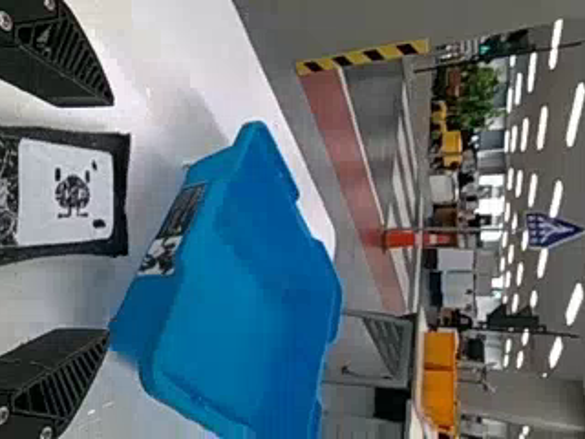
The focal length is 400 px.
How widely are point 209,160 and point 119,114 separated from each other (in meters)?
0.086

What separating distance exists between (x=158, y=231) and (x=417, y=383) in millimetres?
1881

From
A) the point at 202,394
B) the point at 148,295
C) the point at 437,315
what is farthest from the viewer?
the point at 437,315

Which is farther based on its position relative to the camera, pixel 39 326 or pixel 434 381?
pixel 434 381

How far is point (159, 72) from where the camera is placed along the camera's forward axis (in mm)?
335

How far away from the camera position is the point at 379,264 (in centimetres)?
487.9

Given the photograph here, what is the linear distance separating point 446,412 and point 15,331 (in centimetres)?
232.7

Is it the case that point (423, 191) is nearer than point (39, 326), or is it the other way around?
point (39, 326)

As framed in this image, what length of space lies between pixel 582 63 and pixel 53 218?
7.659 m

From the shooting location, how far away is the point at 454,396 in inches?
83.90

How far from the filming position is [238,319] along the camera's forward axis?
0.451 metres

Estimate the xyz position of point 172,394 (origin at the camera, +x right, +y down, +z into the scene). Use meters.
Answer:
(-0.073, 0.106, 0.233)

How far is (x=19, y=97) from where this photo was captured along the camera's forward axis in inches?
8.71

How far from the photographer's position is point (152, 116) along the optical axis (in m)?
0.327

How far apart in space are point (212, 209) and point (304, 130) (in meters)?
2.505

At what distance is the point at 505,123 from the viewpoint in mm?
8894

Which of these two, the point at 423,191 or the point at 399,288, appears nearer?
the point at 399,288

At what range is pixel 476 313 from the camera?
7.877 metres

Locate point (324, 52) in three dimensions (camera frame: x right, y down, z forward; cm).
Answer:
(18.9, -101.7, 241.8)

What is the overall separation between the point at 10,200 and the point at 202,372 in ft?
0.880

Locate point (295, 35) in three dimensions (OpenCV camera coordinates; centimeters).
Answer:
(1.2, -110.2, 236.9)

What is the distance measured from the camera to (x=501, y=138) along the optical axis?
8.888 meters

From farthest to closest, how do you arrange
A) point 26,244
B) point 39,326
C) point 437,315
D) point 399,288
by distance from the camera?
point 437,315 > point 399,288 > point 39,326 > point 26,244
